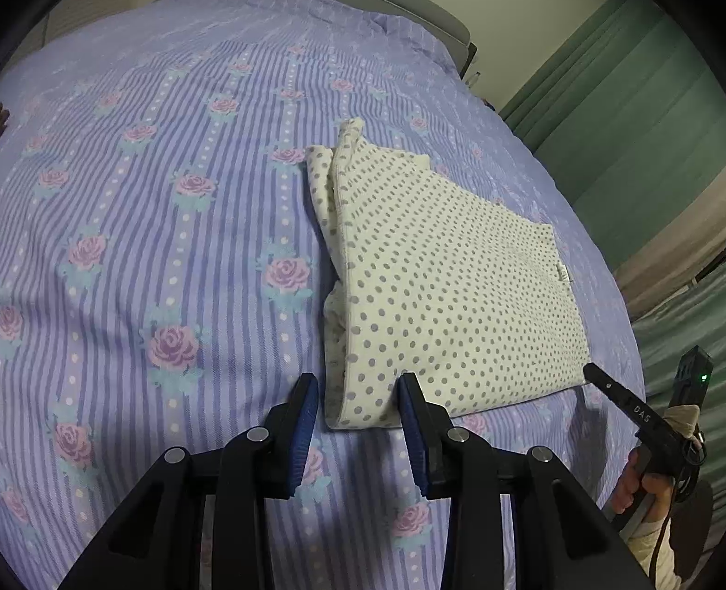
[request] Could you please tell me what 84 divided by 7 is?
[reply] It is 12.
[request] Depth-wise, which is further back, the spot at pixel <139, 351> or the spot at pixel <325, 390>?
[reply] The spot at pixel <325, 390>.
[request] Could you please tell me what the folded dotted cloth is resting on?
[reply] The folded dotted cloth is resting on a bed with a striped floral cover.
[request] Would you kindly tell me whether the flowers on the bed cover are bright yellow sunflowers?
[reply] No, they are pink roses.
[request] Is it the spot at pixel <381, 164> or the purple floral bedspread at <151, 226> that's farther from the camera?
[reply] The spot at pixel <381, 164>.
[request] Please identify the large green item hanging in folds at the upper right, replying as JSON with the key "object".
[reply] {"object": "curtain"}
